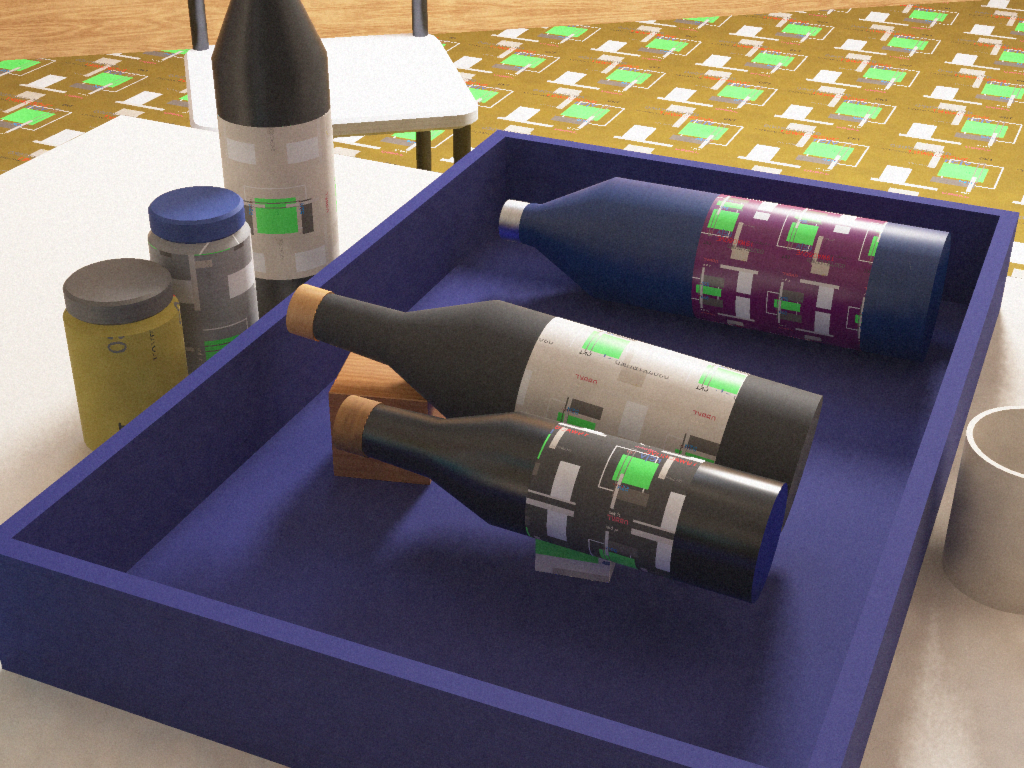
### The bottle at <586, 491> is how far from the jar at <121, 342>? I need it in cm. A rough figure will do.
30 cm

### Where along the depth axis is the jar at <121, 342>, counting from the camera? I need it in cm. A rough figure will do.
82 cm

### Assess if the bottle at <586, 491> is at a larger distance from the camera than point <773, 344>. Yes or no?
no

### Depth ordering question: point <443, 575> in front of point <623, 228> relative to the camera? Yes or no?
yes

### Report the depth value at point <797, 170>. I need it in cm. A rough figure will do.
321 cm

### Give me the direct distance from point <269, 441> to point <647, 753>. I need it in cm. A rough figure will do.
40 cm

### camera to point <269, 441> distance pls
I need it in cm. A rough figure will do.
88 cm

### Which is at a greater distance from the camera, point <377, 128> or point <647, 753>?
point <377, 128>

